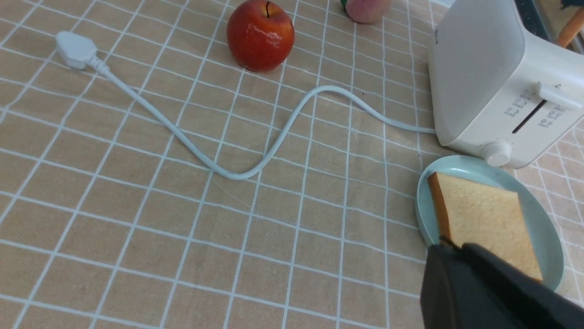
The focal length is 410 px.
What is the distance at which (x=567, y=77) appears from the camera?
1.362ft

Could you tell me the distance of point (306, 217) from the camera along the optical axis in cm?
42.9

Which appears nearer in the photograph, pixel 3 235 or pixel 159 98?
pixel 3 235

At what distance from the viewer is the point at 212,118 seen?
458 millimetres

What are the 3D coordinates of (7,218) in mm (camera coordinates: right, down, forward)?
(-230, 39, 330)

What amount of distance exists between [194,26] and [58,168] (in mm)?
260

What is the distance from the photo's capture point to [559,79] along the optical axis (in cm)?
41.6

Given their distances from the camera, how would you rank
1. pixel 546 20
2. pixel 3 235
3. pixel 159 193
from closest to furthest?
pixel 3 235 → pixel 159 193 → pixel 546 20

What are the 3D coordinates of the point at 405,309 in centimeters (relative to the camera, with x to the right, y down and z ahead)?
(11.0, 13.8, 41.0)

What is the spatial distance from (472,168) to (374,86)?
0.177 metres

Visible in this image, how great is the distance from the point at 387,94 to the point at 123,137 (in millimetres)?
363

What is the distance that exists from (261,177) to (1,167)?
231mm

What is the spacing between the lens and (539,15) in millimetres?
477

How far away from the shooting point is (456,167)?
51.8 cm

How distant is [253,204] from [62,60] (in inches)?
9.93

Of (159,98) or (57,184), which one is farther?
(159,98)

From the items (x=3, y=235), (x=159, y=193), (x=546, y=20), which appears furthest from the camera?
(x=546, y=20)

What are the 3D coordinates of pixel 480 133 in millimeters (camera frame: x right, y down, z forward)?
(216, -43, 483)

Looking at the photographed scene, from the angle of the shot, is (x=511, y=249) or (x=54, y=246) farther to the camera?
(x=511, y=249)

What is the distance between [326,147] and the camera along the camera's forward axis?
494mm

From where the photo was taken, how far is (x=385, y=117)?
551 mm

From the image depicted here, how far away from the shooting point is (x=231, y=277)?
0.366 meters

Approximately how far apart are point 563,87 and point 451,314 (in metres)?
0.427
